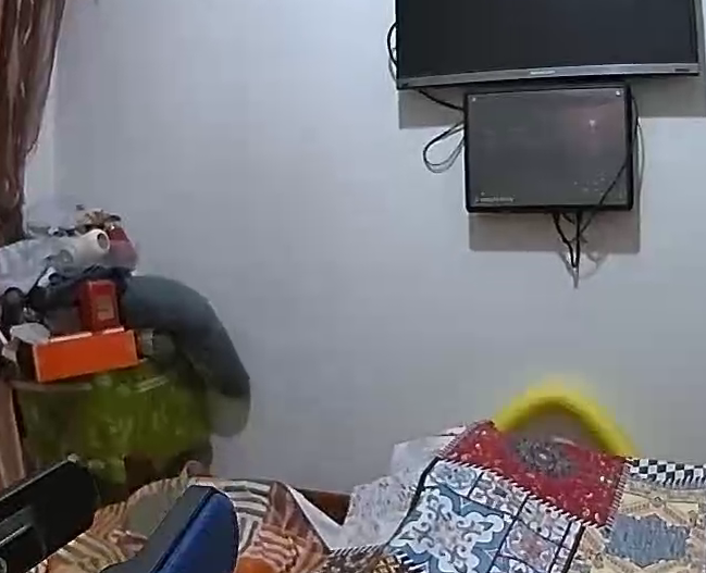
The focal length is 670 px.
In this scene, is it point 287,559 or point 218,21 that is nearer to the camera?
point 287,559

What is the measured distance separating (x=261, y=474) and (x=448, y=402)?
662mm

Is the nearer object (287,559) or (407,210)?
(287,559)

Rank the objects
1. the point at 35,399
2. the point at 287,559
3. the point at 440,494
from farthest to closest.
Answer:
the point at 35,399 > the point at 287,559 > the point at 440,494

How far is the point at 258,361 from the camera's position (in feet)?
6.38

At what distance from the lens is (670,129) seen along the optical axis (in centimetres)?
139.6

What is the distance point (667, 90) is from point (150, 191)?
1.52 m

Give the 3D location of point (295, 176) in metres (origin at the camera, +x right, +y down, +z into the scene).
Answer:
(-0.163, -0.299, 1.829)

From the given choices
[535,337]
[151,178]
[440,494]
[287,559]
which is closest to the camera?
[440,494]

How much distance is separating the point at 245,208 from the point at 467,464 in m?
1.23

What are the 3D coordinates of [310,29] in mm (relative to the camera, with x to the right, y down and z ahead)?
(-138, -704, 1771)

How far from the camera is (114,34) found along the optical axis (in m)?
2.09

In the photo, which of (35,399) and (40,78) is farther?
(40,78)

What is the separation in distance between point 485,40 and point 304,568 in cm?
120.7

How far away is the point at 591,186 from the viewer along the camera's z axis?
142.7 cm

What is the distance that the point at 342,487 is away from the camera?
1.88 m

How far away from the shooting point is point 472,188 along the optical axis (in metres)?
1.55

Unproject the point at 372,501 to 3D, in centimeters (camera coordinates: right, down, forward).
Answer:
(2.0, 27.8, 84.4)

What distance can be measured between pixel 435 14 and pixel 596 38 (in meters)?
0.40

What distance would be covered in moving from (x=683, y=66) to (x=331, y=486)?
1.46 meters

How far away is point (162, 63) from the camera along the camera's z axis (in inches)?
78.91

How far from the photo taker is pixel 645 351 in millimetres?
1478

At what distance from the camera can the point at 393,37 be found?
1.66m
